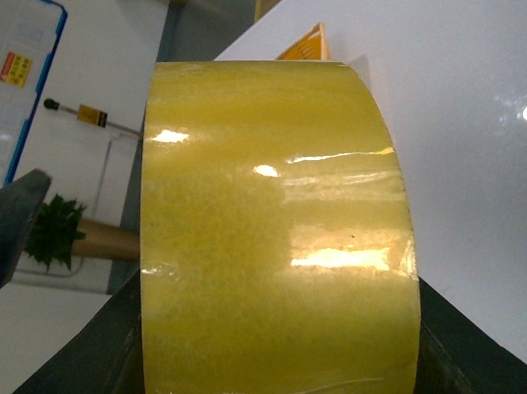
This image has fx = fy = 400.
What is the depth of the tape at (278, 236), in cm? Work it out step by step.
True size ≈ 4.7 cm
Edge pixels: (140, 227), (411, 227)
Size in the image = 411 − 140 = 271 px
Distance = focal length × true size ÷ size in the image = 400 × 4.7 ÷ 271 = 6.9 cm
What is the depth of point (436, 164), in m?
0.407
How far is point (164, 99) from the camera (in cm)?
7.8
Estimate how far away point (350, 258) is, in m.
0.067
